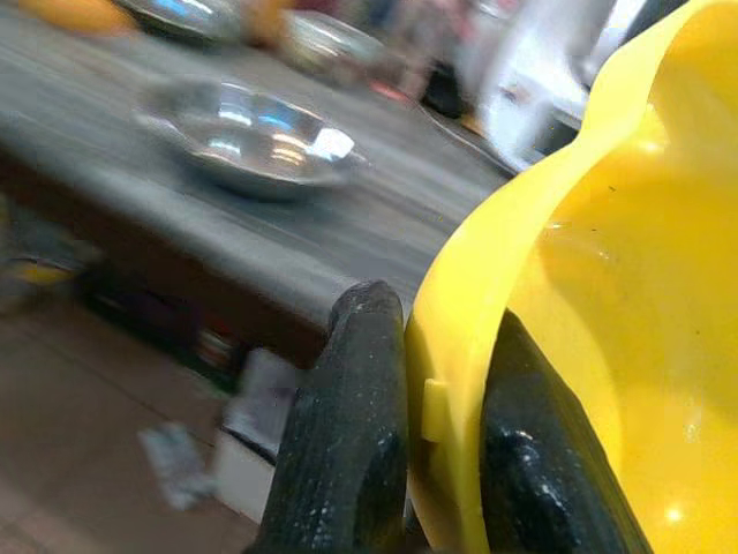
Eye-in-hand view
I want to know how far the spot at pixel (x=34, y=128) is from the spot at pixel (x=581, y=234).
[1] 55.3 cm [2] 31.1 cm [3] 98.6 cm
2

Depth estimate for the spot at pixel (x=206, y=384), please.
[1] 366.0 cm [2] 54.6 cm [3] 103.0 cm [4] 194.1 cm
3

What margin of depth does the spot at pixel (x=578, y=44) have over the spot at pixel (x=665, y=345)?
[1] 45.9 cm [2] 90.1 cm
1

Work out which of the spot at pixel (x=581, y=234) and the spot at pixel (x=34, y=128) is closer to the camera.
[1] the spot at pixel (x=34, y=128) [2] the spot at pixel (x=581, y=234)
2

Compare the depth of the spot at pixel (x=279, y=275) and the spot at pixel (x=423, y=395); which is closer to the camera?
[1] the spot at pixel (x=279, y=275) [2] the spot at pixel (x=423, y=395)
2

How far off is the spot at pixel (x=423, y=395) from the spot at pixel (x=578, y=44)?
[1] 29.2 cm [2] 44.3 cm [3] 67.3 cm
3

